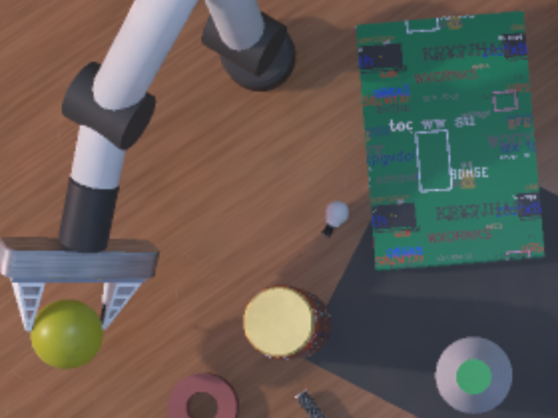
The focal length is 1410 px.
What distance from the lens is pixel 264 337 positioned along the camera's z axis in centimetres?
129.9

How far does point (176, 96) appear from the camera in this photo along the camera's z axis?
1471 mm

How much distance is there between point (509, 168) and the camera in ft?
4.542

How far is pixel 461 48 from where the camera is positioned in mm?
1403

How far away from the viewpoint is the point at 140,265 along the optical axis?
1.344 m
